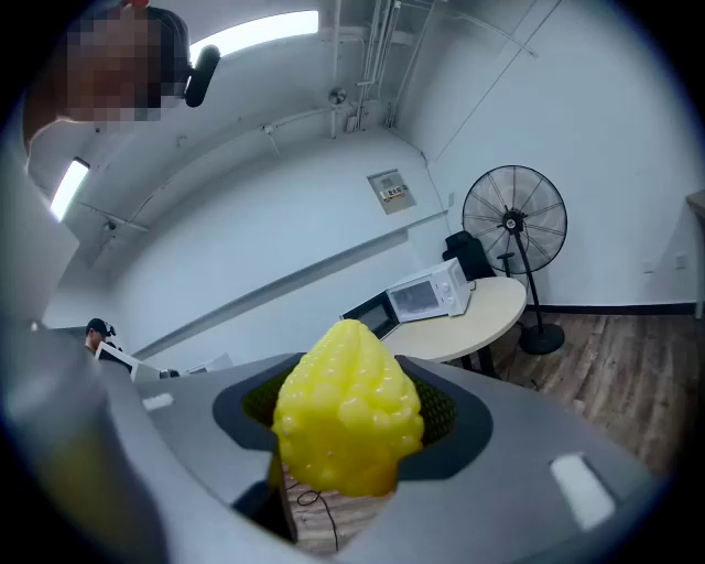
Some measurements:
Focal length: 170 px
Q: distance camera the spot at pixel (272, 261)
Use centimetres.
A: 167.5 centimetres
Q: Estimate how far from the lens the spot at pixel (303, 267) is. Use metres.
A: 1.704 metres
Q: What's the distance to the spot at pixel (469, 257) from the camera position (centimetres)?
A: 171.7 centimetres
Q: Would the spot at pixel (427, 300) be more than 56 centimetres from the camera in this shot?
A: yes
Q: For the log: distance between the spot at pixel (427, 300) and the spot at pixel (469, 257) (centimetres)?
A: 116.2 centimetres
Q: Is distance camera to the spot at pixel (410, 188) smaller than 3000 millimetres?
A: yes
